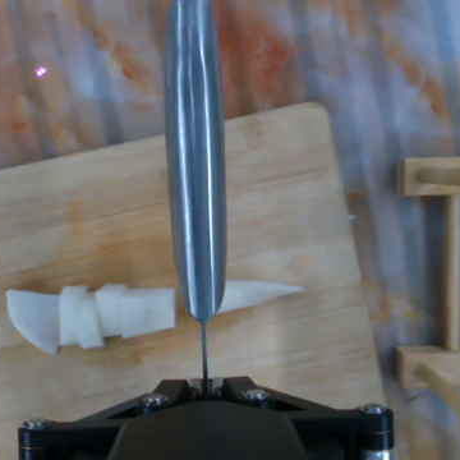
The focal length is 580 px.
Question: Depth estimate for the white radish at 31,306, please. Measure in cm. No need to be exact.
Answer: approx. 33 centimetres

